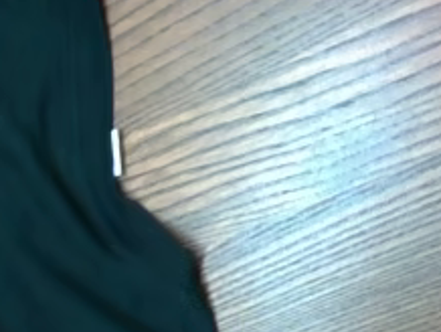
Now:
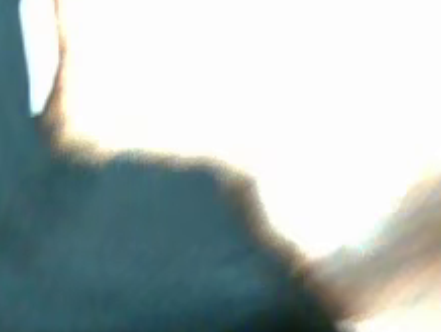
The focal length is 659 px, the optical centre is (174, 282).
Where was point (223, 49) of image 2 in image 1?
[180, 181]
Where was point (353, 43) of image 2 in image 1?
[226, 182]
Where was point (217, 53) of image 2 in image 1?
[178, 182]
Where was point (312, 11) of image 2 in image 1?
[212, 170]
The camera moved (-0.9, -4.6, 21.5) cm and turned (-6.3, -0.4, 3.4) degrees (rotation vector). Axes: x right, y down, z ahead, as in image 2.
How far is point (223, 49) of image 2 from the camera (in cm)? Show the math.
Match in image 1: (180, 181)
Lens distortion: small
Corrected for the turn = (180, 181) rotated by (6.3, 0.4, -3.4) degrees = (176, 105)
Disparity in y = 105 - 49 = 56 px
Pixels from centre = 105 - 282 = -177 px
Depth = (focal length * move down - pixels from centre * move ahead) / disparity = (659 * (-4.6) - (-177) * 21.5) / 56 = (-3031.4 - (-3805.5)) / 56 = 774.1 / 56 = 13.8 cm
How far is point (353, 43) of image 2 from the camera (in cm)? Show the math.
Match in image 1: (226, 182)
Lens distortion: small
Corrected for the turn = (226, 182) rotated by (6.3, 0.4, -3.4) degrees = (224, 103)
Disparity in x = 224 - 353 = -129 px
Pixels from centre = 224 - 174 = 50 px
Depth = (focal length * move right - pixels from centre * move ahead) / disparity = (659 * (-0.9) - 50 * 21.5) / (-129) = (-593.1 - 1075) / (-129) = -1668.1 / (-129) = 12.9 cm
